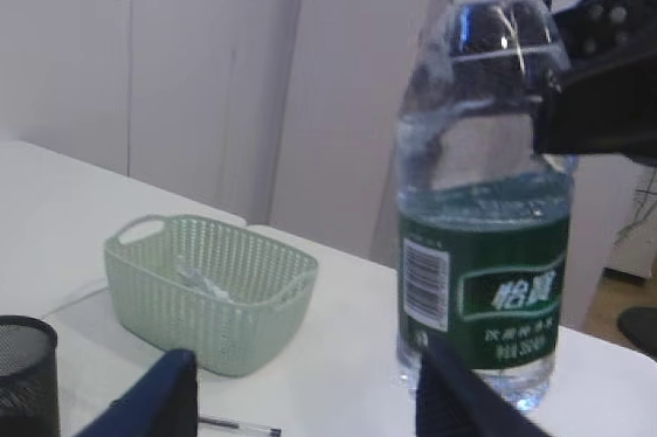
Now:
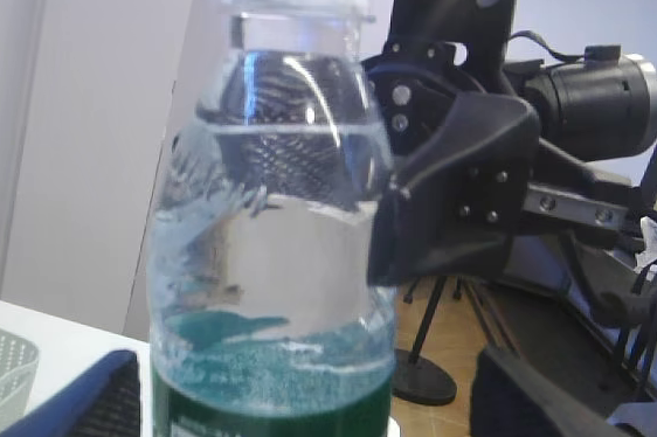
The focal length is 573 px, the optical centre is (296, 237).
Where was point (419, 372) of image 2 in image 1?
out of view
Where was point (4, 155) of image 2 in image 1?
[272, 112]
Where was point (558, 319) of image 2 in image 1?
out of view
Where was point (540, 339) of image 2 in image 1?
out of view
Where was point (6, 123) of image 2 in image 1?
[273, 83]
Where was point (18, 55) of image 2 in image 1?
[283, 20]
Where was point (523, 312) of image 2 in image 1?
out of view
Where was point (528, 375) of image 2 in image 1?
on the gripper
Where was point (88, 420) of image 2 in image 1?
on the gripper
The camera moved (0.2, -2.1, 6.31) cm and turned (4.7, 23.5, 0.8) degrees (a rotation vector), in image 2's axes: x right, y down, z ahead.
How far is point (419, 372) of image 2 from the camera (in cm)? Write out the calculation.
Match in image 1: out of view, so can't triangulate
Depth by eye ≈ 247.5 cm
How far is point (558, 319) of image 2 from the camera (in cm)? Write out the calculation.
Match in image 1: out of view, so can't triangulate
Depth by eye ≈ 340.8 cm
